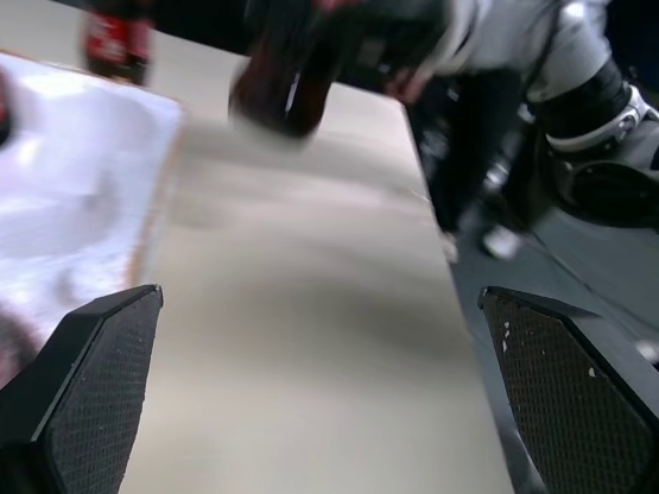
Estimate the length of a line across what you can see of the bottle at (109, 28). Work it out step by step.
True span ≈ 4.8 cm
Endpoints: (86, 27), (149, 32)
Span in pixels = √((149 − 86)² + (32 − 27)²) = 63 px
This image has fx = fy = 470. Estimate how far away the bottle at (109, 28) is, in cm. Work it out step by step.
Depth = focal length × true span ÷ span in pixels = 470 × 4.8 ÷ 63 = 35.8 cm
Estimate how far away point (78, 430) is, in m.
0.063
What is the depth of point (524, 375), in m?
0.086
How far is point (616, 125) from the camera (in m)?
0.311
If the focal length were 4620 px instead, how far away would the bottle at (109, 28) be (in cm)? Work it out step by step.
Depth = focal length × true span ÷ span in pixels = 4620 × 4.8 ÷ 63 = 352.0 cm
